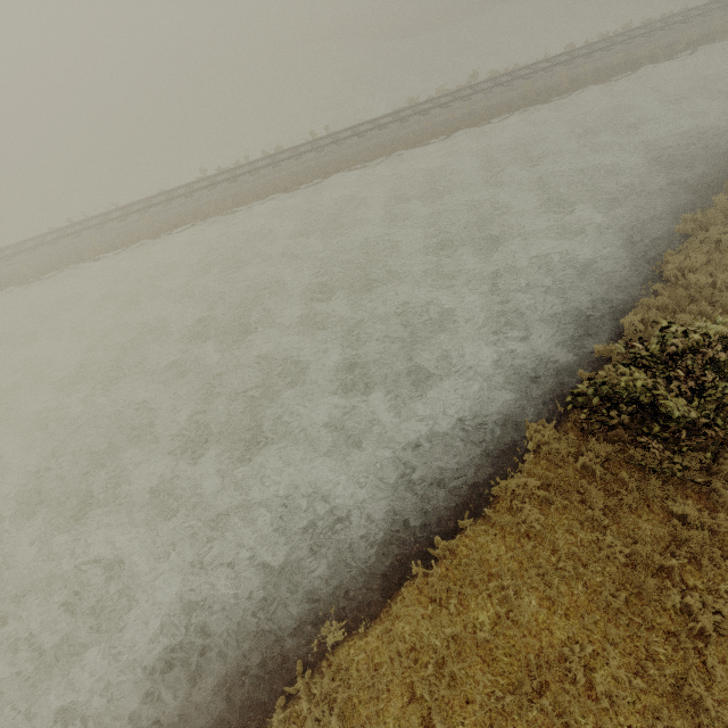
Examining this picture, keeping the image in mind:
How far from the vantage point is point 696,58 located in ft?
71.8

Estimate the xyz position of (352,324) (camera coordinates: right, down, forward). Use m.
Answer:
(-0.42, -1.39, 12.89)

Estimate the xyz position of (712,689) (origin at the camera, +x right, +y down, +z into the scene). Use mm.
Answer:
(5186, 4847, 5414)

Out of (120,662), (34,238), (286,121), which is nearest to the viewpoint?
(120,662)

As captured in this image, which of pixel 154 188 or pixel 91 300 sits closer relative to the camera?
pixel 91 300

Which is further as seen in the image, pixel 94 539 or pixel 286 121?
pixel 286 121

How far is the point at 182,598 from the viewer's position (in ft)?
26.5

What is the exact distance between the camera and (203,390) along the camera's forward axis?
12375 millimetres

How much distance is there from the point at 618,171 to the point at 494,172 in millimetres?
5177

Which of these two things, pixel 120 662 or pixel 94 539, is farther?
pixel 94 539

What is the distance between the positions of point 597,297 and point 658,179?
7.71m

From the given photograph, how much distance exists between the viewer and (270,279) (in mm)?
16109

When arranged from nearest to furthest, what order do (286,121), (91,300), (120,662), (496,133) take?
(120,662) → (91,300) → (496,133) → (286,121)

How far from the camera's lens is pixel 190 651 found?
24.0 feet

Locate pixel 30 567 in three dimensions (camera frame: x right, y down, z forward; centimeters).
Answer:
(-871, 530, 950)

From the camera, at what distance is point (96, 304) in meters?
18.5

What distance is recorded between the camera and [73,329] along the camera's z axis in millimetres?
17328

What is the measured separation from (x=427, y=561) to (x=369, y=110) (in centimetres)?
3263
